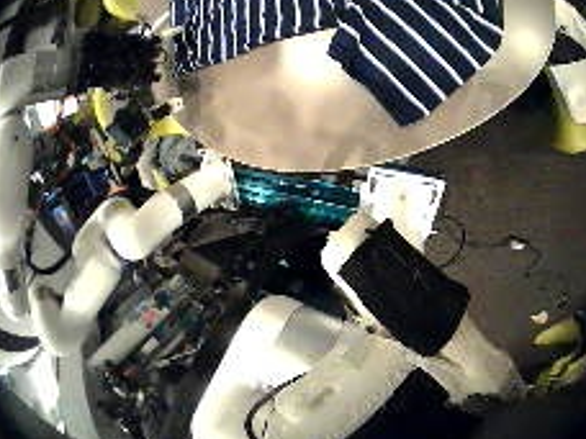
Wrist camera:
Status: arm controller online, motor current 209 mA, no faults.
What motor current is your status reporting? 209 mA
Depth estimate for the point at (304, 73), please. Reply in plain English. Its depth is about 21.9 centimeters.
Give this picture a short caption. Robot arms beside a table with striped fabric on it.
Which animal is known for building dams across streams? The beaver
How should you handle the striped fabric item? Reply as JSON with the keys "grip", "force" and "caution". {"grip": "pinch an edge or corner of the fabric", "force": "gentle but firm enough not to slip", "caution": "lift slowly so it doesn't snag or drag"}
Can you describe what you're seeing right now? I see a dark blue and white striped piece of fabric on a pale rounded table, with white robot arms and a clutter of equipment and cables around it.
